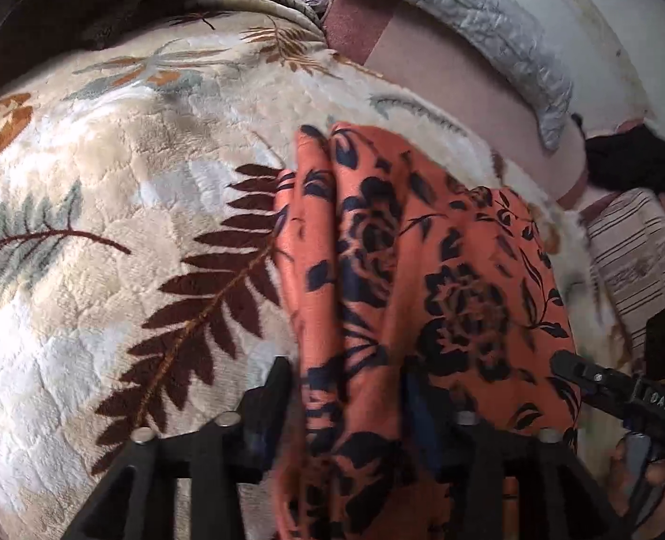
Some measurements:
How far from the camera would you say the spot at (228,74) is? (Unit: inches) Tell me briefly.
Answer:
The depth is 8.0 inches.
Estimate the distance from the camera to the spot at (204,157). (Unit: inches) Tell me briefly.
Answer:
Looks like 6.0 inches.
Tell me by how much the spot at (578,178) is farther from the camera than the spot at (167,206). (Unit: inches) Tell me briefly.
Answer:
That's about 17.0 inches.
